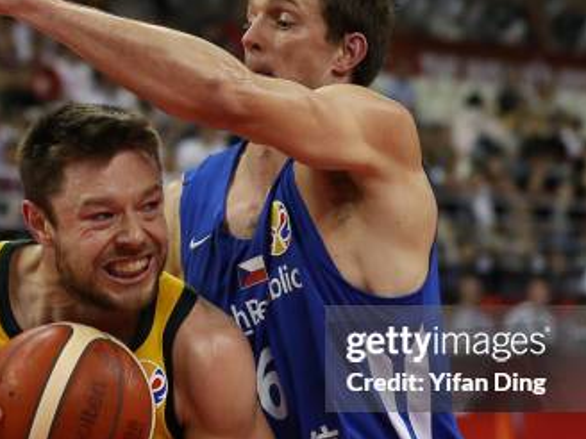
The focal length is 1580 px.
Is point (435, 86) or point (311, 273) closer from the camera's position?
point (311, 273)

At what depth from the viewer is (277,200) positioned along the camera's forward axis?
4.01 m

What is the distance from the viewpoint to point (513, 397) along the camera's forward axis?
187 inches

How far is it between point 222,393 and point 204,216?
33.1 inches

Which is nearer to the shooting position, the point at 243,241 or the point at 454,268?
the point at 243,241

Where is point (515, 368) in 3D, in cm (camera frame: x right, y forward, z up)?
(65, 462, -43)

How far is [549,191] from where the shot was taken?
16.0m

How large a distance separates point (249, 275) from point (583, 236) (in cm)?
1158

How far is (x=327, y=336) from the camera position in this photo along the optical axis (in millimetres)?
3809

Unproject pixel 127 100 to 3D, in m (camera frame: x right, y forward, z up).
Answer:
(-1.42, 13.53, 1.02)

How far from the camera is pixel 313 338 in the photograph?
3844 mm

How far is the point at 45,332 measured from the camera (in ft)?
11.0

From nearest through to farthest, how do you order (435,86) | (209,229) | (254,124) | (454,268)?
(254,124) < (209,229) < (454,268) < (435,86)

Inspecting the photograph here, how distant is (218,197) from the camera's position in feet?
14.2

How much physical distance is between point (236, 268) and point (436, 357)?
587 mm

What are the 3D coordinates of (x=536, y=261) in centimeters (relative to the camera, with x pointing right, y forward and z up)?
(209, 1363, -36)

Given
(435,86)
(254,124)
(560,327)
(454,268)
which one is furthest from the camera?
(435,86)

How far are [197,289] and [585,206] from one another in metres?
11.4

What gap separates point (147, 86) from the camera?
3499 mm

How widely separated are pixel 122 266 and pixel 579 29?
18402 millimetres

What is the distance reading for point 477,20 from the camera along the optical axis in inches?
796

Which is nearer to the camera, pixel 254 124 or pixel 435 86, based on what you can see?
pixel 254 124

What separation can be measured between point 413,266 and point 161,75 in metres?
0.78
